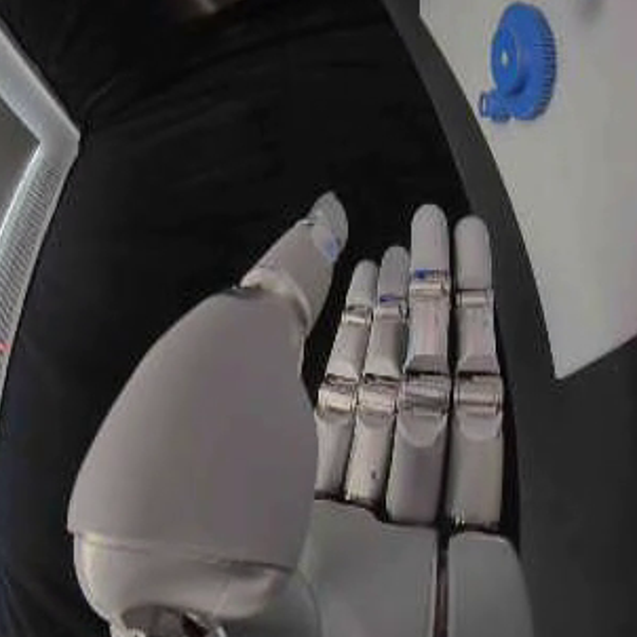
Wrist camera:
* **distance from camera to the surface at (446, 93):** 29.7 centimeters
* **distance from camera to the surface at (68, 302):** 82.9 centimeters
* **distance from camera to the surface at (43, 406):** 69.1 centimeters
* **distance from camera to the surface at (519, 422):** 20.5 centimeters
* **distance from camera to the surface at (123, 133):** 115.9 centimeters
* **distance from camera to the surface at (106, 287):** 81.2 centimeters
